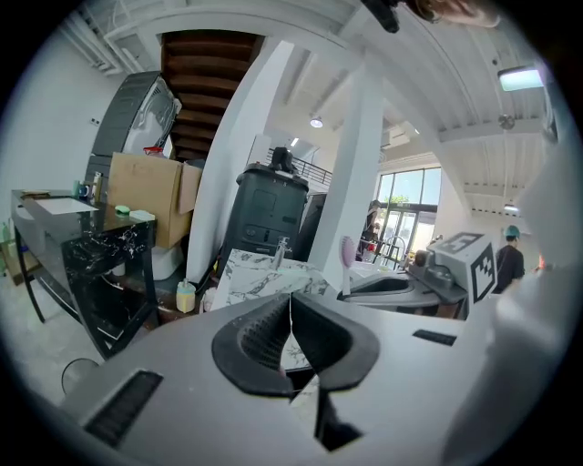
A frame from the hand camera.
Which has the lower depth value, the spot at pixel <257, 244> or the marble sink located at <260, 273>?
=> The marble sink located at <260, 273>
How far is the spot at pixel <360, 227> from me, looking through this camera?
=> Around 83.1 centimeters
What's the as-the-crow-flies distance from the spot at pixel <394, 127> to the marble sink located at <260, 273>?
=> Around 644.7 centimeters
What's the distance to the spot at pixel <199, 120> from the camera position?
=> Around 152.3 centimeters
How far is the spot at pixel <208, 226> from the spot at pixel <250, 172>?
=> Around 47.2 centimeters
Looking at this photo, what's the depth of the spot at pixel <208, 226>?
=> Around 84.2 centimeters
